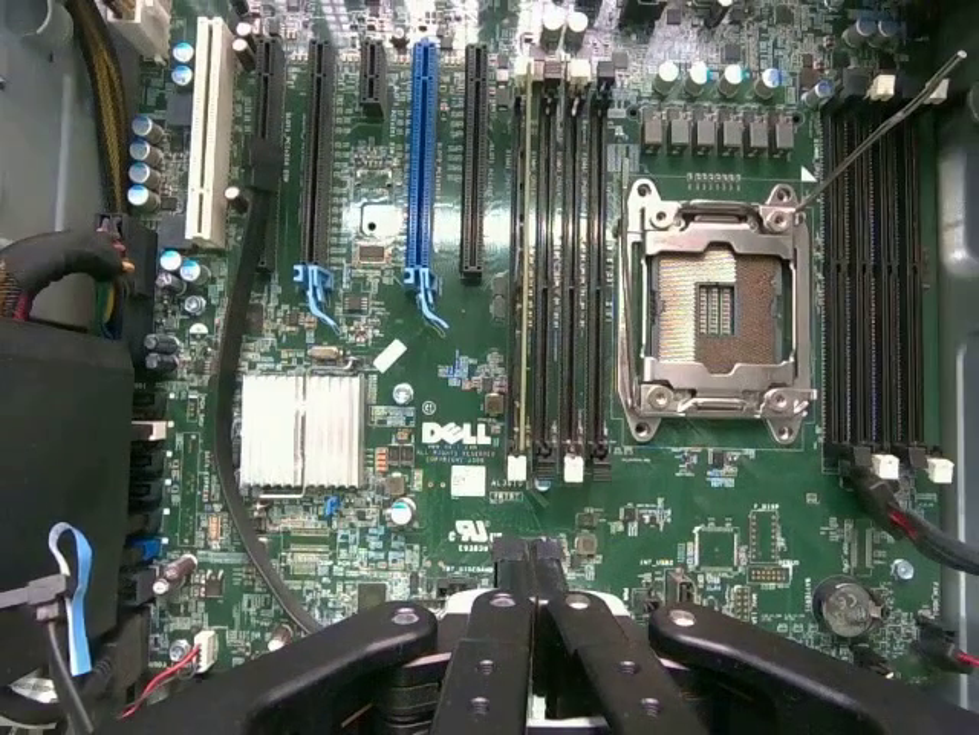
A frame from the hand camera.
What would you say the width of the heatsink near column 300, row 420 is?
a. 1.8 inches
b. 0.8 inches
a
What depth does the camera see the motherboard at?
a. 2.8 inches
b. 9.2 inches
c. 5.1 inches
b
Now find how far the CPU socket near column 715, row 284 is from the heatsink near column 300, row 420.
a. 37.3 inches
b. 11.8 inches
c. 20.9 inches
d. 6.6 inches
d
